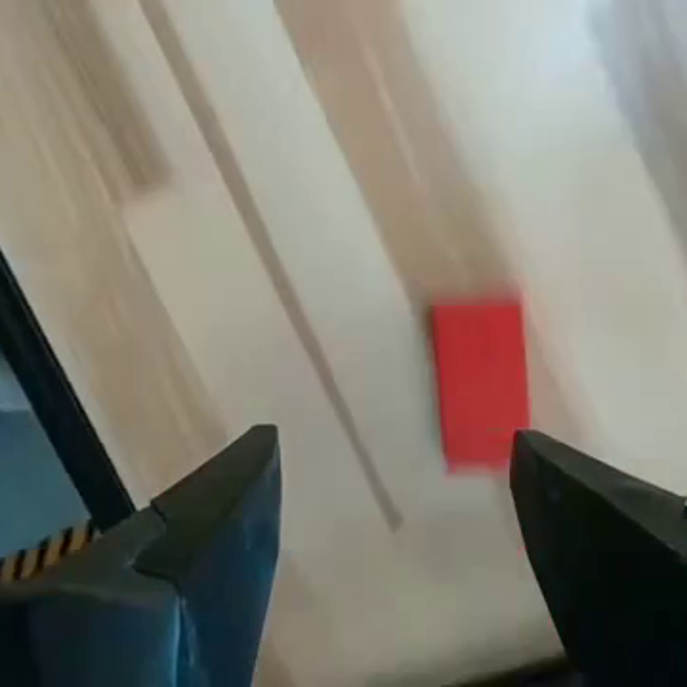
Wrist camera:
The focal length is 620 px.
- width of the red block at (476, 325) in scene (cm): 3.1
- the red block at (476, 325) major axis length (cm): 6.4
